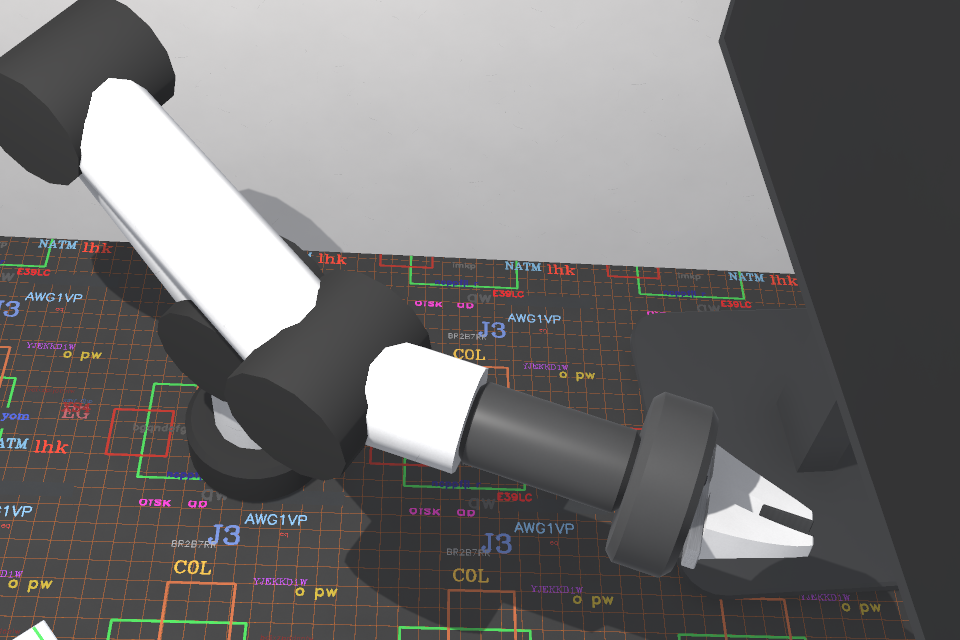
<question>Along the viewing direction, how far away is the monitor at (868, 295)?
(a) 148.3 cm
(b) 68.7 cm
(c) 100.9 cm</question>
<answer>b</answer>
<question>For the surface at (741, 255) and the surface at (353, 319), which is farther from the camera?
(a) the surface at (741, 255)
(b) the surface at (353, 319)</question>
<answer>a</answer>
<question>i need the depth for the surface at (760, 378)
(a) 86.9 cm
(b) 166.6 cm</question>
<answer>a</answer>
<question>Which object lies further away from the lens, the surface at (682, 317) or the surface at (683, 575)?
(a) the surface at (682, 317)
(b) the surface at (683, 575)</question>
<answer>a</answer>
<question>Which is nearer to the camera, would you say: the surface at (826, 493) or the surface at (578, 209)?
(a) the surface at (826, 493)
(b) the surface at (578, 209)</question>
<answer>a</answer>
<question>How distant is the surface at (353, 319) from the monitor at (868, 295)?
(a) 13.8 cm
(b) 29.3 cm</question>
<answer>b</answer>
